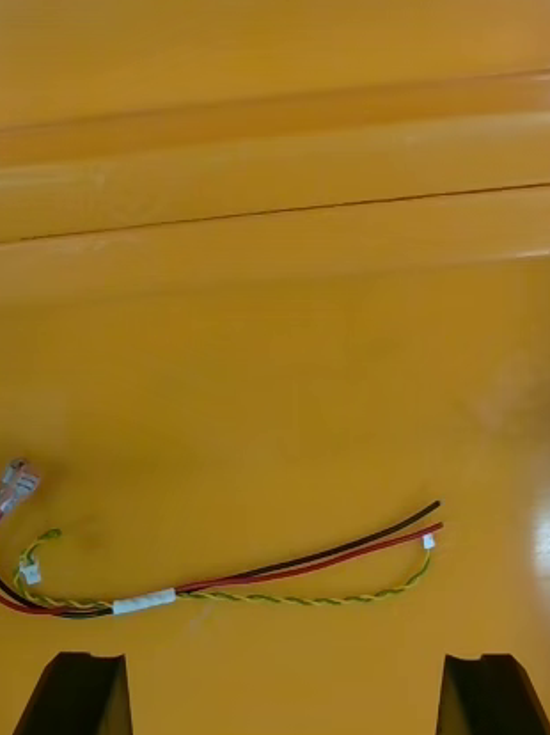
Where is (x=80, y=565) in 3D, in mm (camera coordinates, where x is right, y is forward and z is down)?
(-70, 258, 71)

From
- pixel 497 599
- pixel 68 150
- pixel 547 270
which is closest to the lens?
pixel 68 150

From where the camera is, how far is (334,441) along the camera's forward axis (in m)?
0.237

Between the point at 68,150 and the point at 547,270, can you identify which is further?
the point at 547,270

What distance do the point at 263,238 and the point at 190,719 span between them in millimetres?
222

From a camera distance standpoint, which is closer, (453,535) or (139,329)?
(139,329)

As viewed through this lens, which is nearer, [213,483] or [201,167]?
[201,167]

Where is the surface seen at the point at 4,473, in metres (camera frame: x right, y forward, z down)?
(-0.092, 0.242, 0.036)

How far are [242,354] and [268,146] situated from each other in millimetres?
95

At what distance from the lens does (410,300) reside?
21.7 cm

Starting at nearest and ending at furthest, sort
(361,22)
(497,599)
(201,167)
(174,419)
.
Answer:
(201,167), (361,22), (174,419), (497,599)

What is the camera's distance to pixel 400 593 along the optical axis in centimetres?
26.2

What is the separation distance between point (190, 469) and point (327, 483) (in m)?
0.047

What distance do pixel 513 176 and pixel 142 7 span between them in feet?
0.364

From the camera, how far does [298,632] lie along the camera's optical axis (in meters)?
0.270

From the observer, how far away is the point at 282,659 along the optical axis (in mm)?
275

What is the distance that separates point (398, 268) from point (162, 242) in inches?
1.97

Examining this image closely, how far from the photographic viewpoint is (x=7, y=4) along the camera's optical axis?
184 mm

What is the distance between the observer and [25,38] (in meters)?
0.188

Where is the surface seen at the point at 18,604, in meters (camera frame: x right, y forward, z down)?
(-0.094, 0.263, 0.087)

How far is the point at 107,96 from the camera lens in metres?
0.193

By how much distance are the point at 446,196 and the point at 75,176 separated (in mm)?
76

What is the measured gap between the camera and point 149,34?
0.187m
